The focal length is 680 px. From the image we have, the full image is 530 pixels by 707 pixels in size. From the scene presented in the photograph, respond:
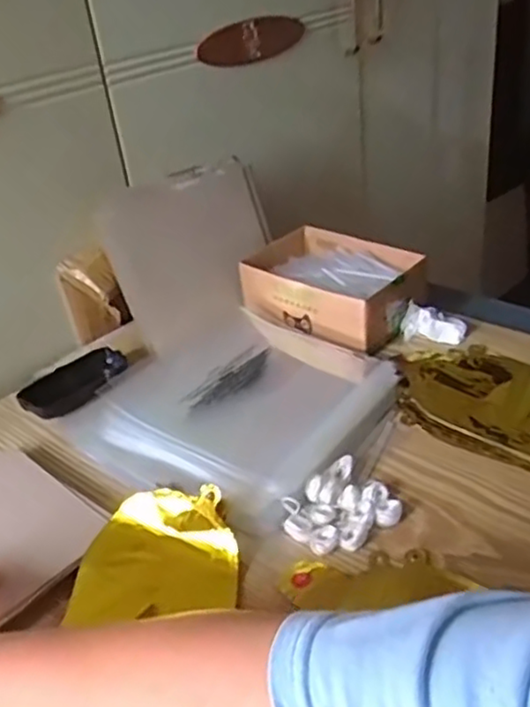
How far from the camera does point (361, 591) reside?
0.48 meters

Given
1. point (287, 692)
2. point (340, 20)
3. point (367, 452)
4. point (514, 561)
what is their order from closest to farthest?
point (287, 692)
point (514, 561)
point (367, 452)
point (340, 20)

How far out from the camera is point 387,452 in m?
0.59

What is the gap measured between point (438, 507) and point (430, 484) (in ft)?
0.09

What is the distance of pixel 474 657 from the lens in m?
0.24

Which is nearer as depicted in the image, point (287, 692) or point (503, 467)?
point (287, 692)

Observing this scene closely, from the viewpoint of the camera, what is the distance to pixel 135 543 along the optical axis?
0.50 meters

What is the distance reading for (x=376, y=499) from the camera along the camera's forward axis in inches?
21.13

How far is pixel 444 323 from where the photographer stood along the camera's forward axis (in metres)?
0.74

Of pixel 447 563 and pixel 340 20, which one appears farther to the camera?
pixel 340 20

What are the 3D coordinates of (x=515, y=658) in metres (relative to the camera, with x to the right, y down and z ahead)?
(0.088, 0.107, 0.234)

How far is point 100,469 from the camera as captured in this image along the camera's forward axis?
0.61 metres

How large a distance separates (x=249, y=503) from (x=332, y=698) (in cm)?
28.9

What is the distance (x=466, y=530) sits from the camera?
0.52 m

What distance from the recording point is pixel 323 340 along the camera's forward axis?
0.75 meters

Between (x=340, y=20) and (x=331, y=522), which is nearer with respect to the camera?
(x=331, y=522)

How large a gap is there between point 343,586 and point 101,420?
0.29 meters

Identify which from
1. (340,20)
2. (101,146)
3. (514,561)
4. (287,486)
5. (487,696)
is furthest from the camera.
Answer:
(340,20)

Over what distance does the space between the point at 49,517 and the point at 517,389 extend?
17.61 inches

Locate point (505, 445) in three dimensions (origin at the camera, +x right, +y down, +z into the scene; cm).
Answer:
(21.1, 8.0, 58.6)

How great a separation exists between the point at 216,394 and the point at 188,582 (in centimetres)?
21.5

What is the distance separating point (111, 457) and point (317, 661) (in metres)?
0.39

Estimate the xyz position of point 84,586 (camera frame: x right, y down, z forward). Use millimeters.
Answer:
(-129, 166, 494)
